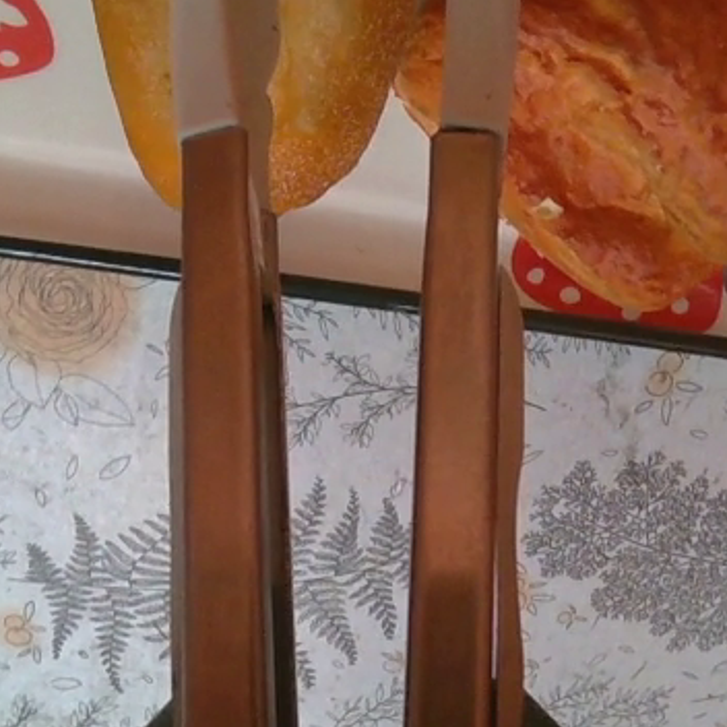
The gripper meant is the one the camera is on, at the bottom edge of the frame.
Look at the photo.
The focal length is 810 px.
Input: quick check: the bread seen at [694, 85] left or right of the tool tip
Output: Right
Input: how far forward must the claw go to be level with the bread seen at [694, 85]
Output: 0.128m
